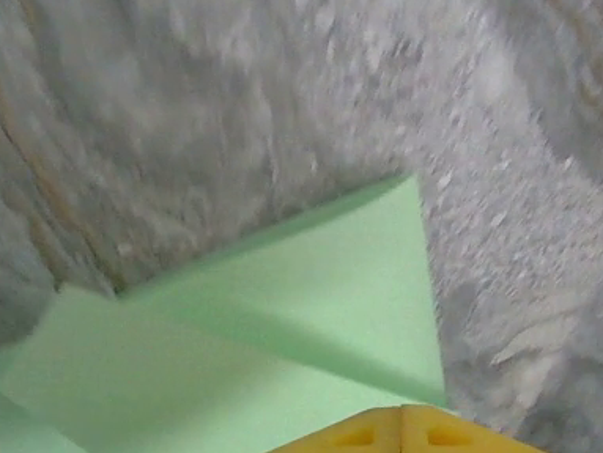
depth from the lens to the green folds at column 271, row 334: 11 centimetres.
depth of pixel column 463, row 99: 13 centimetres.
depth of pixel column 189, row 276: 11 centimetres.
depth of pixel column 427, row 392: 15 centimetres.
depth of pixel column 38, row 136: 9 centimetres.
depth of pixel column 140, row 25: 9 centimetres.
